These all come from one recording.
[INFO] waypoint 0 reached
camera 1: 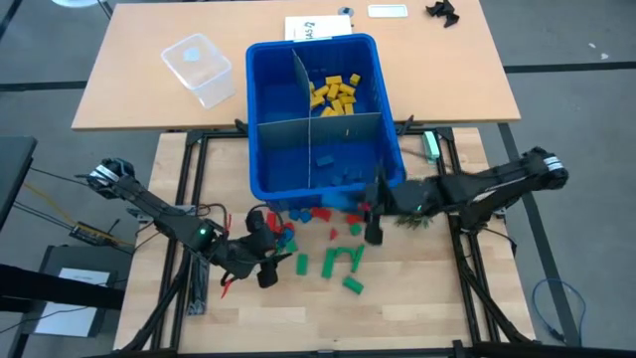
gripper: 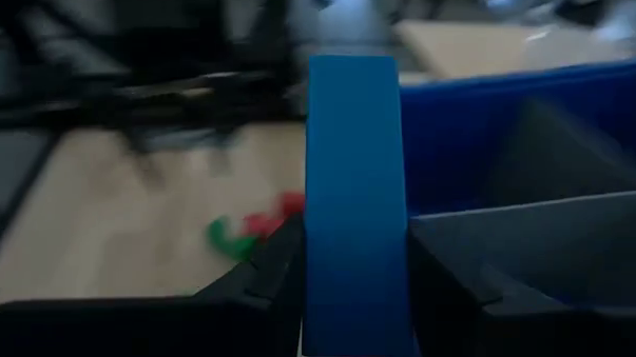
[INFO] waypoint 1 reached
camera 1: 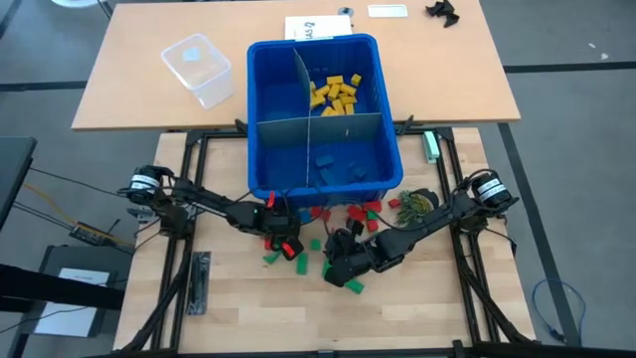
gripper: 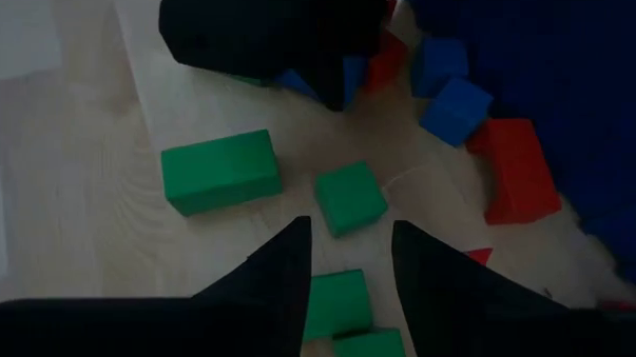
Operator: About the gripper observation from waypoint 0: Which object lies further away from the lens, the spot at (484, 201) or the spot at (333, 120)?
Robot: The spot at (484, 201).
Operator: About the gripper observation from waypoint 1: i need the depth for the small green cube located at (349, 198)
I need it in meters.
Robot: 0.190 m.
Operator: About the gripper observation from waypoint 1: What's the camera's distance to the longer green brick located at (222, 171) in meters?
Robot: 0.186 m.
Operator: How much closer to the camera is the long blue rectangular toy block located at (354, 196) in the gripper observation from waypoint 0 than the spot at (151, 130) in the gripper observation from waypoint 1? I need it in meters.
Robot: 0.128 m.
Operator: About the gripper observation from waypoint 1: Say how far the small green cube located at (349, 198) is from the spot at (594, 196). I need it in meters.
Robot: 0.146 m.
